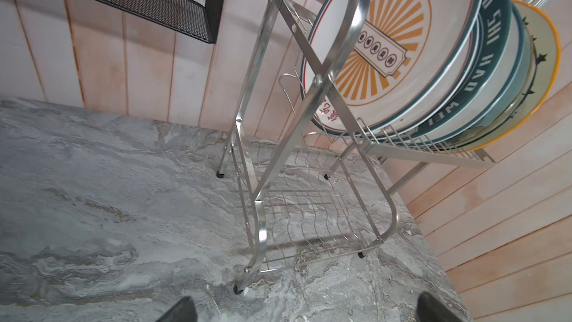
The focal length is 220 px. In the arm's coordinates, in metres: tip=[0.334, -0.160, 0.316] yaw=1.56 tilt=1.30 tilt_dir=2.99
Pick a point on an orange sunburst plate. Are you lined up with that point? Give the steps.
Orange sunburst plate: at (389, 44)
Spot straight below the gripper: below the picture
Gap right in the picture ~ 0.067 m
Gap up in the picture ~ 0.238 m
Picture right, in the arm's axes = (cos(yaw), sin(yaw)) = (cos(1.56), sin(1.56)) = (0.011, 1.000)
Picture up, in the arm's axes = (-sin(yaw), cos(yaw)) = (-1.000, 0.011)
Move = gap right * picture right + gap up * picture up = 0.067 * (0.011, 1.000) + 0.238 * (-1.000, 0.011) = (-0.237, 0.070) m
Target = tip + move = (0.334, -0.160) + (-0.237, 0.070) = (0.097, -0.090) m
Distance to move = sqrt((-0.237)**2 + 0.070**2) = 0.247 m
Lined up (within 0.02 m)? 0.247 >= 0.02, so no
